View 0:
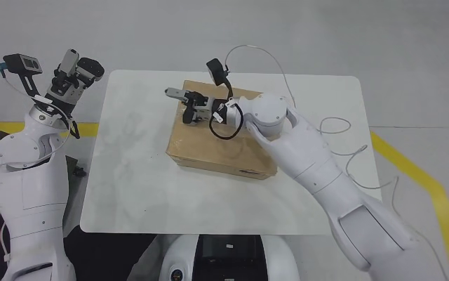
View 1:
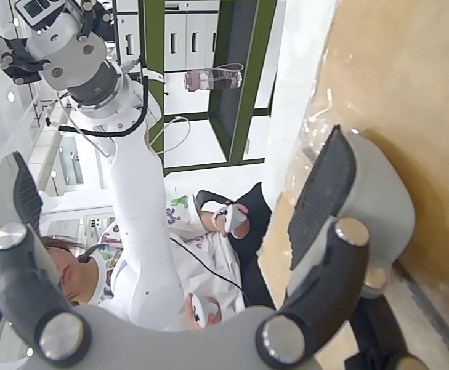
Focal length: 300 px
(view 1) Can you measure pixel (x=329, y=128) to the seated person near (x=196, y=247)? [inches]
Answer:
30.3 in
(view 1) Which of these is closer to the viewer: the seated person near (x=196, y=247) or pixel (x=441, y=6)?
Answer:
Pixel (x=441, y=6)
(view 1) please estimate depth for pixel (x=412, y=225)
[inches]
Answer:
3.3 in
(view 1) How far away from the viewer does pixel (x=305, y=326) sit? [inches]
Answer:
2.6 in
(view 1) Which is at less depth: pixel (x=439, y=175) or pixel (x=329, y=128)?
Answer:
Pixel (x=439, y=175)
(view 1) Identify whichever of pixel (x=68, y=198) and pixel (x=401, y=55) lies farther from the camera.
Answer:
Pixel (x=68, y=198)
